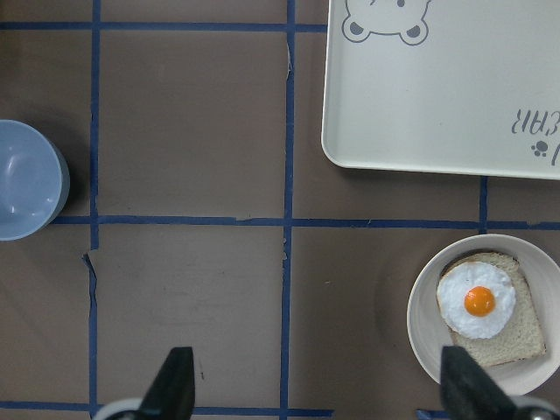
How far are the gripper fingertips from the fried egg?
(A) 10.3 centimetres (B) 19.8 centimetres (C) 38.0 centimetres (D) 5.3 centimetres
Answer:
C
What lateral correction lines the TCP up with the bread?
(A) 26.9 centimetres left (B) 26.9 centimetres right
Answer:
B
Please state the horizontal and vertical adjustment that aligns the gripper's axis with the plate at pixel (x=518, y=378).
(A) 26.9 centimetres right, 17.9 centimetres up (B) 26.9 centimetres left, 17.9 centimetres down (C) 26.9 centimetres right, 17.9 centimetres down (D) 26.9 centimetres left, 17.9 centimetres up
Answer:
C
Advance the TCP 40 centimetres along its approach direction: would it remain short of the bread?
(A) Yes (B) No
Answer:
B
